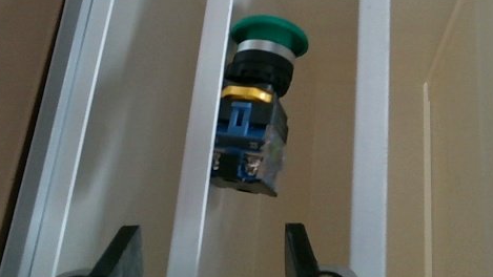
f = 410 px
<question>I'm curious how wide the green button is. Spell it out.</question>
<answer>One inch</answer>
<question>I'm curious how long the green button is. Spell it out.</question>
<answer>Three inches</answer>
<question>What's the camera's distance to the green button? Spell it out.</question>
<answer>Seven inches</answer>
